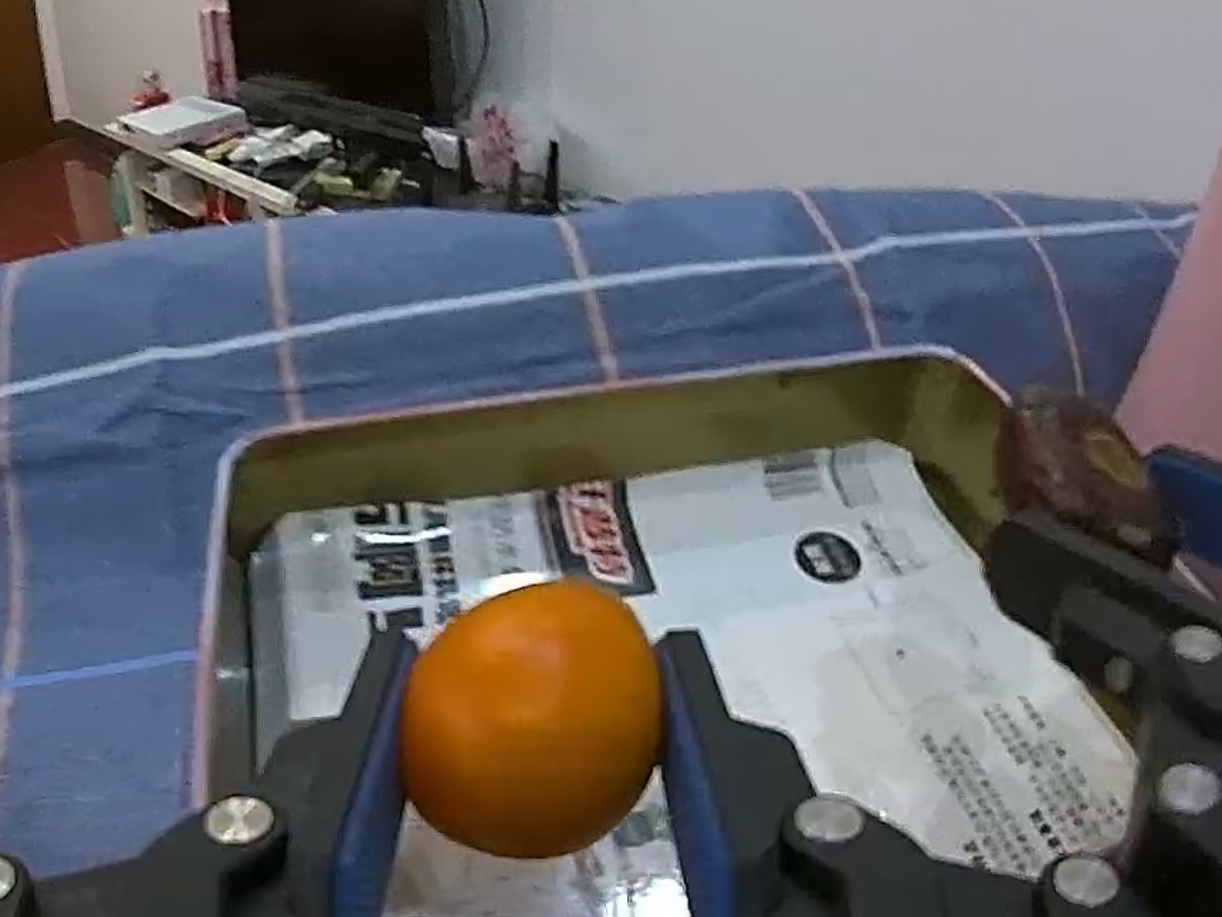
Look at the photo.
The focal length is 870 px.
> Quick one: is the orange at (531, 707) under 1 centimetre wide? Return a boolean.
False
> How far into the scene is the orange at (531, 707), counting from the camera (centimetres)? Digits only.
10.0
